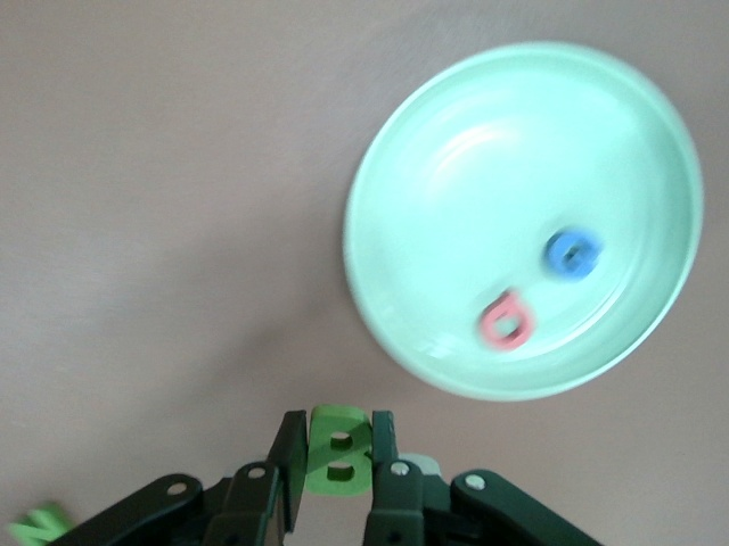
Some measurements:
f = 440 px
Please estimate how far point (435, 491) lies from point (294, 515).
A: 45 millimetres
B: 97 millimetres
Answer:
A
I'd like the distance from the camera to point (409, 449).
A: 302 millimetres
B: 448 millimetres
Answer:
A
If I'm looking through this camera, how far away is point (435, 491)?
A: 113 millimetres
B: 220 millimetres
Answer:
A
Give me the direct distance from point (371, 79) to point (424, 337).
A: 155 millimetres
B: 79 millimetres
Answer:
A
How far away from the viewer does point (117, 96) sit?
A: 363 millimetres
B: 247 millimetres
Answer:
B
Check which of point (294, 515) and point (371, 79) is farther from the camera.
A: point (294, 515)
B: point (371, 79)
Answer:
B
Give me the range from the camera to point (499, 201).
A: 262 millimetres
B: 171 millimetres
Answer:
A
